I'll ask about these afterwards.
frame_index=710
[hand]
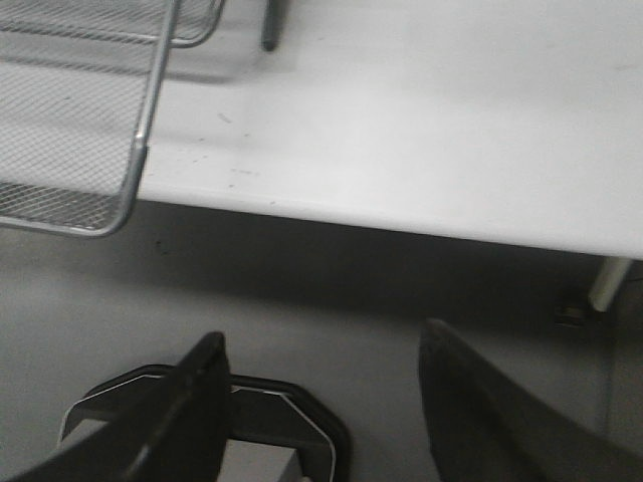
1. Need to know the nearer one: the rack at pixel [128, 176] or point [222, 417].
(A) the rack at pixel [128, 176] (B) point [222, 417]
B
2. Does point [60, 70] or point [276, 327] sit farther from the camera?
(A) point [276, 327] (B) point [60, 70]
A
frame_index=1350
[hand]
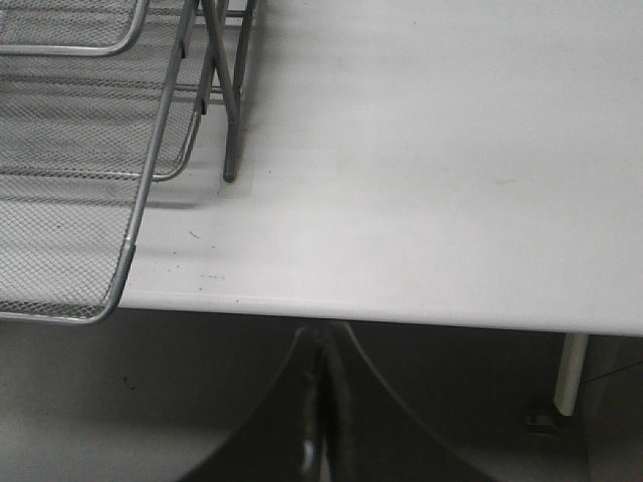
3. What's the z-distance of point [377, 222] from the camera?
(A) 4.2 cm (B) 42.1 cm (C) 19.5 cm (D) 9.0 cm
B
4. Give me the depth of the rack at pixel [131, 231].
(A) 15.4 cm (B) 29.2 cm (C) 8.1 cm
B
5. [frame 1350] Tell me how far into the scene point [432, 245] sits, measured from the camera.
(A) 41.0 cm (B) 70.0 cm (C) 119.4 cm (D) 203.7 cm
A
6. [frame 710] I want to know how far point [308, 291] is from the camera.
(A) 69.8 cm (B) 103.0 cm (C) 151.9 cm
B
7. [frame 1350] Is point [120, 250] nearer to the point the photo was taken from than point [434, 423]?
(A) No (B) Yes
B
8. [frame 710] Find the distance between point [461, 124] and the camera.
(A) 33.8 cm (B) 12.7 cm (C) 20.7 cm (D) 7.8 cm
A
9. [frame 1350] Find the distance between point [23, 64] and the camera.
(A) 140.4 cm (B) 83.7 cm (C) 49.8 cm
C
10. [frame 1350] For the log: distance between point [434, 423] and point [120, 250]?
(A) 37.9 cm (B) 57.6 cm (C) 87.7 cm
C
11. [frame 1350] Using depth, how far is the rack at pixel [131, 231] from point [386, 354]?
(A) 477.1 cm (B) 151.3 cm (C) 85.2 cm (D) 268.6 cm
C
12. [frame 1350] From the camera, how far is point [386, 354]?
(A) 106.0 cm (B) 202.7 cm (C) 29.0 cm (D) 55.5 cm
A
